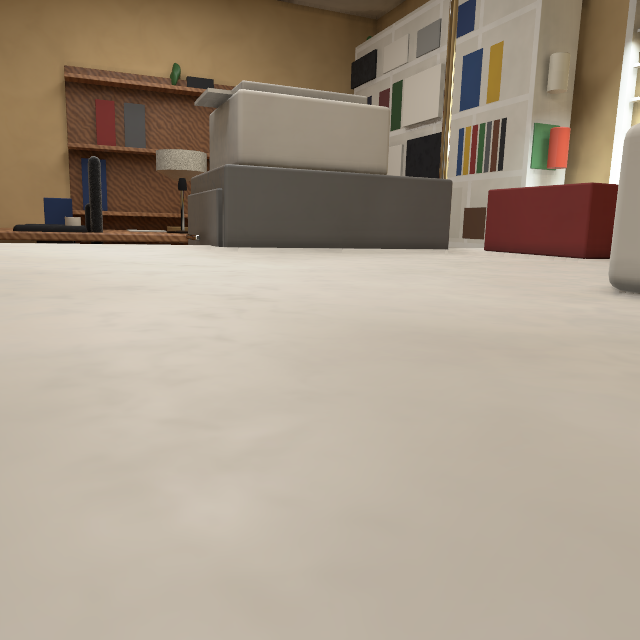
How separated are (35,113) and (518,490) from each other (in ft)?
16.039

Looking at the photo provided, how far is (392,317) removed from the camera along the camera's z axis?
39.1 cm

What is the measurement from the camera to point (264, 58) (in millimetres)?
4774

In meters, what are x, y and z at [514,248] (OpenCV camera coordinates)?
(0.542, -0.199, 1.532)

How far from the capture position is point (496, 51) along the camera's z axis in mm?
3189

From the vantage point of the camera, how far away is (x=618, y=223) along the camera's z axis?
1.948 feet

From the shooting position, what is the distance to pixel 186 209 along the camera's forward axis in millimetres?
4704

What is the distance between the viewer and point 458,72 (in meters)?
3.516

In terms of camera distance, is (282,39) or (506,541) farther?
(282,39)

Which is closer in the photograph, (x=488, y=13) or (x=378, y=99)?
(x=488, y=13)

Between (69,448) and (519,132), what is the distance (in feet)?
10.843

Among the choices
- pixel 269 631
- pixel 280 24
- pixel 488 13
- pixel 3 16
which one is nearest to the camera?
pixel 269 631

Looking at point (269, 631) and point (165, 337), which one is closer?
point (269, 631)

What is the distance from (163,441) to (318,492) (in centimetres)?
5.4

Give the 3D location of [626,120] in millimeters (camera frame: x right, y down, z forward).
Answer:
(1548, -1007, 2775)

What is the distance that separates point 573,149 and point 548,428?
340.6cm

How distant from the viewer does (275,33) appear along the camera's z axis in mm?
4775

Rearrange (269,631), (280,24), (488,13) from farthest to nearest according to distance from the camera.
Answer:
1. (280,24)
2. (488,13)
3. (269,631)

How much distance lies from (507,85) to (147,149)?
107.68 inches

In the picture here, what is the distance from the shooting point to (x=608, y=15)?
288.9 centimetres

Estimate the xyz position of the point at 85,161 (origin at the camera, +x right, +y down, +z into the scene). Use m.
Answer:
(-1.844, -1.246, 4.321)

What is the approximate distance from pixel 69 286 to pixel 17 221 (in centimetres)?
435.4

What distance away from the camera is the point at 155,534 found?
0.369 ft
